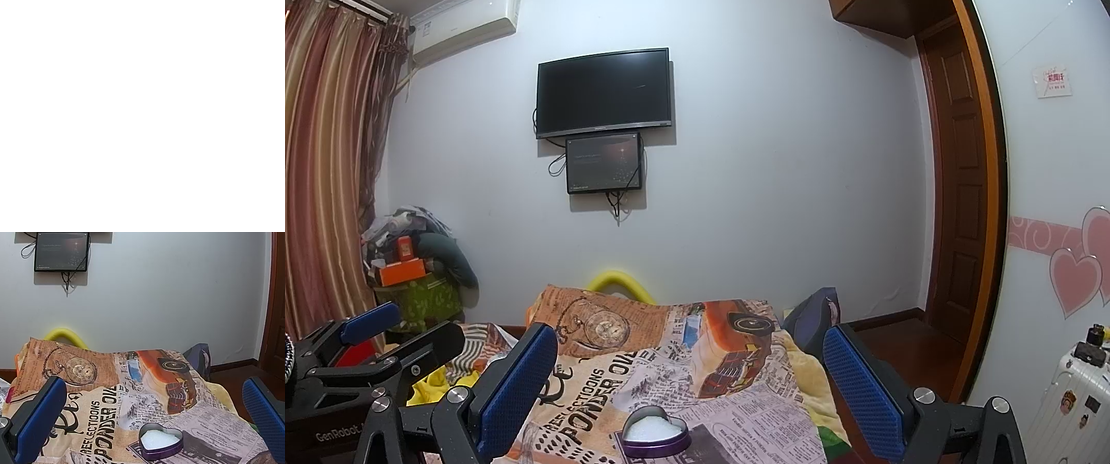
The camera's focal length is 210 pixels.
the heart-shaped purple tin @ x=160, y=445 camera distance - 0.424 m
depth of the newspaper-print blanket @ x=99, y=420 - 0.509 m
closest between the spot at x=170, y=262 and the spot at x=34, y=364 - the spot at x=34, y=364
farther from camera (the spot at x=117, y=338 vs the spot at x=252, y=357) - the spot at x=252, y=357
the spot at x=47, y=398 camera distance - 0.093 m
